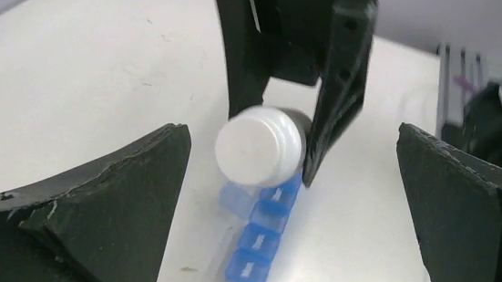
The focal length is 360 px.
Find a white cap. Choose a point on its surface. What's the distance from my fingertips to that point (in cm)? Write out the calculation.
Where the fingertips would meet: pixel (291, 132), depth ≈ 14.9 cm
White cap: pixel (261, 142), depth ≈ 20.0 cm
Ahead = object depth - fingertip depth = 20.0 - 14.9 = 5.1 cm
Right of the fingertips ≈ -1.7 cm
Down from the fingertips ≈ 1.2 cm
Straight-line distance = √(ahead² + right² + down²) = √(5.1² + (-1.7)² + 1.2²) = 5.5 cm
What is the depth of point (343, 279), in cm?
36.6
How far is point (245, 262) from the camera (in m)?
0.344
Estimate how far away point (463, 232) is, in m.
0.090
